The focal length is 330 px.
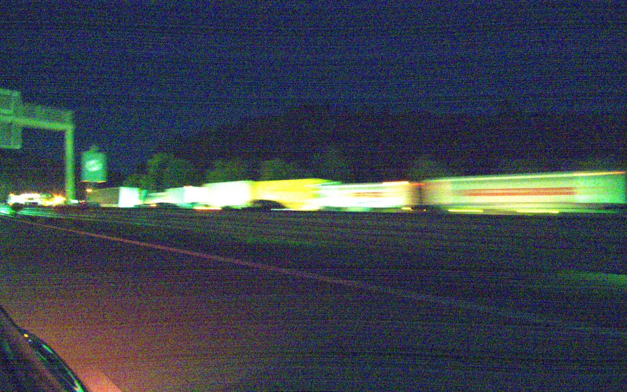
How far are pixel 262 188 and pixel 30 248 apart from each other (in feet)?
71.8

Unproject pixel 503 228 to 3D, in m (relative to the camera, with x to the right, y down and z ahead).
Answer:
(3.25, 0.54, 5.43)

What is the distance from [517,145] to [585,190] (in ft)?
164

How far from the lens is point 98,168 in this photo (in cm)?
2249

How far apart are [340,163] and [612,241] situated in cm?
3987

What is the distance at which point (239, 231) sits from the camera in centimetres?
1012

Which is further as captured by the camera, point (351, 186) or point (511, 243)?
point (351, 186)

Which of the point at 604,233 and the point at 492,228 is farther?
the point at 492,228

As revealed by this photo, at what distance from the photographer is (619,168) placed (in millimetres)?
23148

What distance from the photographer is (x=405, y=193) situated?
20.1 metres

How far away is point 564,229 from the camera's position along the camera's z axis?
494cm

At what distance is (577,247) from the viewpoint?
485 cm

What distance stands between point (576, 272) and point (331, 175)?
3840cm

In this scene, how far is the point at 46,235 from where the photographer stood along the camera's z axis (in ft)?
48.4

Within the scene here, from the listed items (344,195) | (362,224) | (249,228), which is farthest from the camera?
(344,195)

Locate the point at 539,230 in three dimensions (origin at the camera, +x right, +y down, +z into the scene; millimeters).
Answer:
(3641, 542, 5140)

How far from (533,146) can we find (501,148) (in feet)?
42.0

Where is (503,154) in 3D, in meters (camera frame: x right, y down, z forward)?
(33.54, -6.77, 56.00)

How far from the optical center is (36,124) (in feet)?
80.7

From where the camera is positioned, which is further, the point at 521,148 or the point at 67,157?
the point at 521,148

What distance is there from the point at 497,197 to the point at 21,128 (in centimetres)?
3257

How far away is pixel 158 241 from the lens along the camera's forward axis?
37.8 feet

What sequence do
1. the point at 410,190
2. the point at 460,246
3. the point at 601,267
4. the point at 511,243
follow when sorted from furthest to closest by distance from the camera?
the point at 410,190
the point at 460,246
the point at 511,243
the point at 601,267
